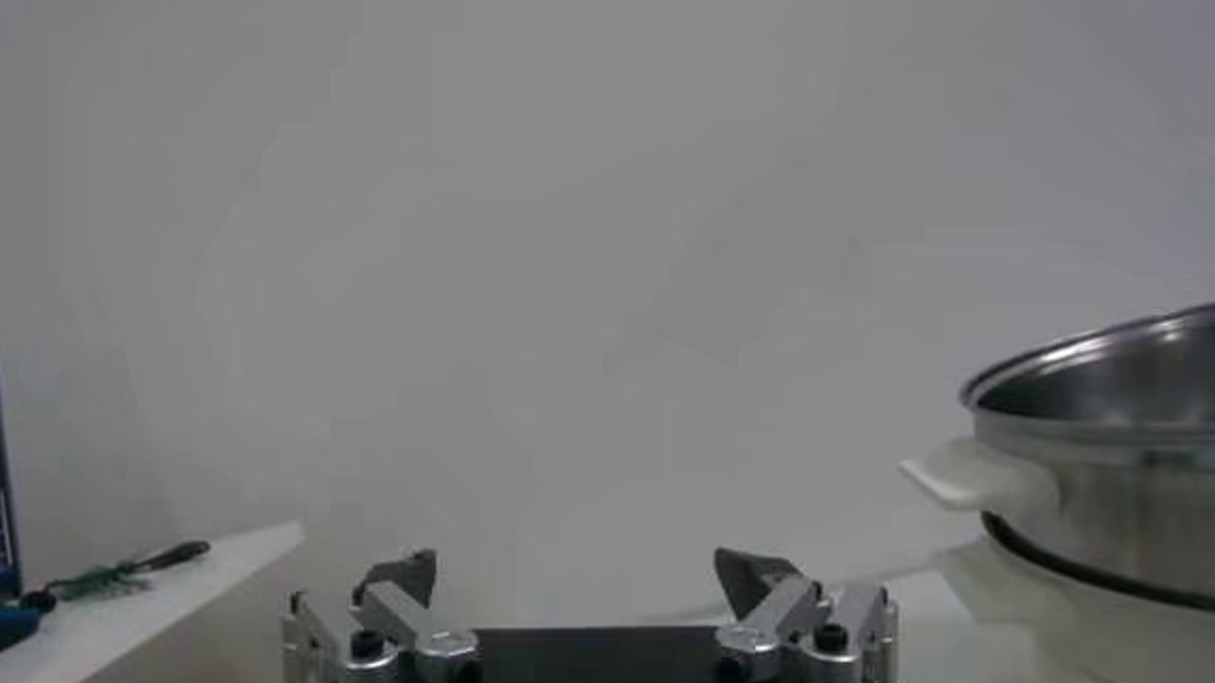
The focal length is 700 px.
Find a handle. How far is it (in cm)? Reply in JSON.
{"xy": [971, 477], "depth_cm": 33.1}
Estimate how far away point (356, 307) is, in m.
0.732
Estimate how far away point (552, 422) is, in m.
0.711
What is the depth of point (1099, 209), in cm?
61.5
